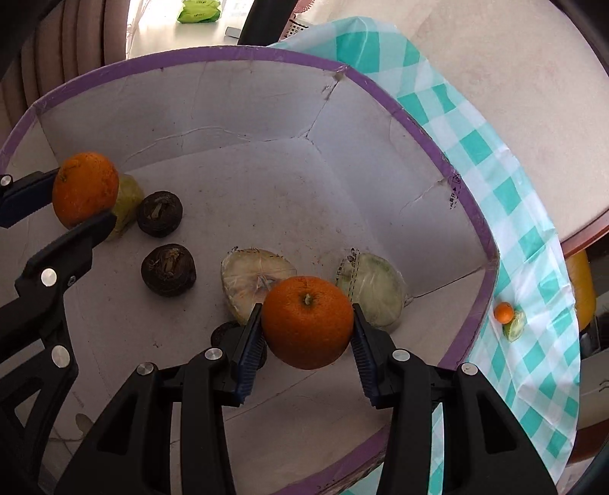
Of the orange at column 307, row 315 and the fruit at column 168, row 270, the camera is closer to the orange.
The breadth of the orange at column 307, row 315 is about 4.0 cm.
